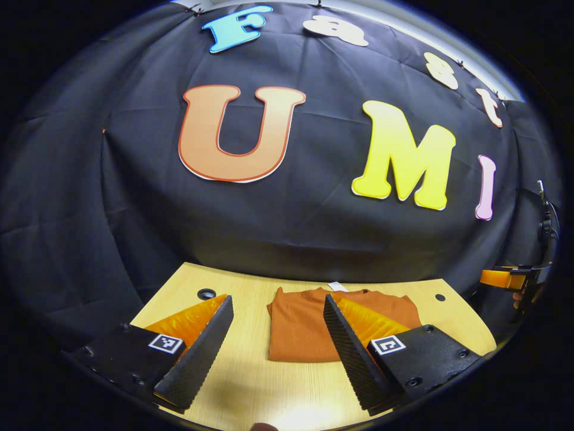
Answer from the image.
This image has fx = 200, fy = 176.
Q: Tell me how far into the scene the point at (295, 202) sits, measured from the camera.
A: 39.3 cm
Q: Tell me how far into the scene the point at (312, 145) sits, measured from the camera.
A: 36.1 cm
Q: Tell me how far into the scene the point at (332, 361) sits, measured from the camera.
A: 28.0 cm
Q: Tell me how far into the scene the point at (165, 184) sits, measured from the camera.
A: 37.5 cm
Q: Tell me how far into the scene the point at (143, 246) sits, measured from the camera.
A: 47.0 cm
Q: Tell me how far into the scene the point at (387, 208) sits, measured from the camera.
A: 40.4 cm
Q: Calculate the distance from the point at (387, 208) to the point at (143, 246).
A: 70.1 cm
